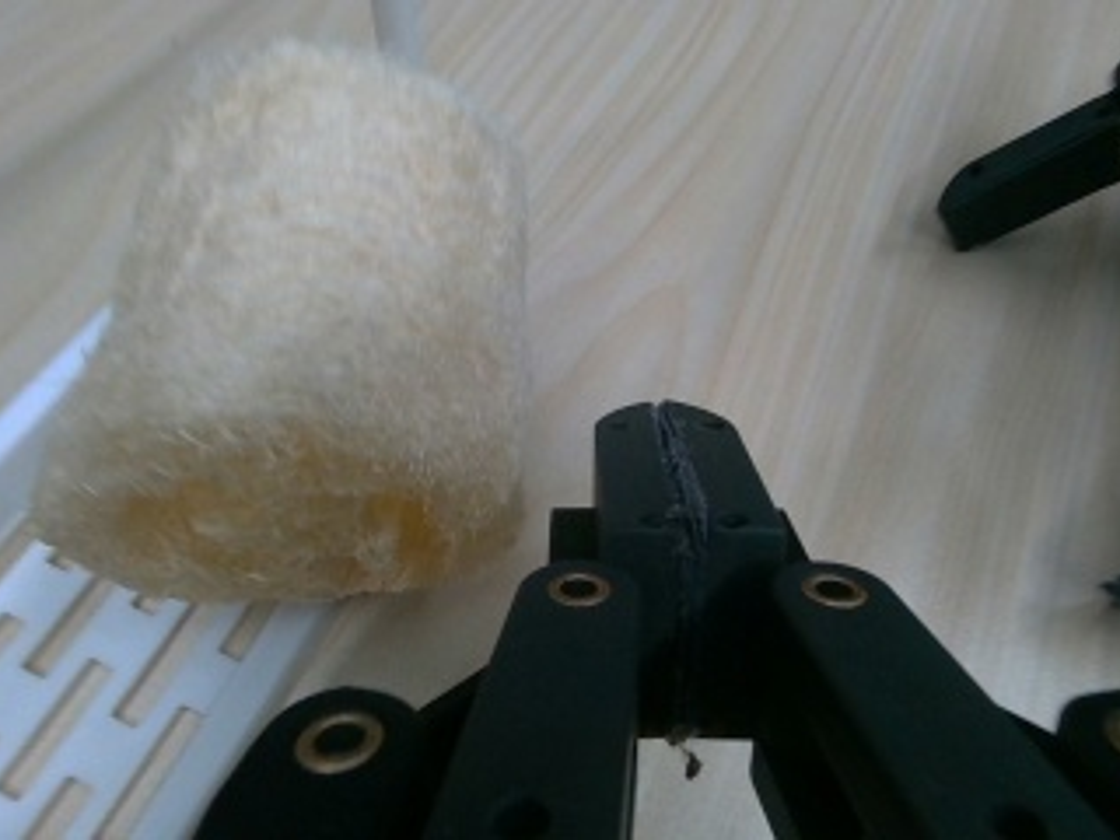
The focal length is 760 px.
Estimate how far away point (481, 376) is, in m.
0.107
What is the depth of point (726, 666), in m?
0.078
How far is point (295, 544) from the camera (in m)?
0.103
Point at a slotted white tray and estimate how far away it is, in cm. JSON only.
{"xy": [64, 701], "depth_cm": 12.5}
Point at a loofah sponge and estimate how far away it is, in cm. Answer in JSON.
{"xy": [285, 446], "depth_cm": 9.0}
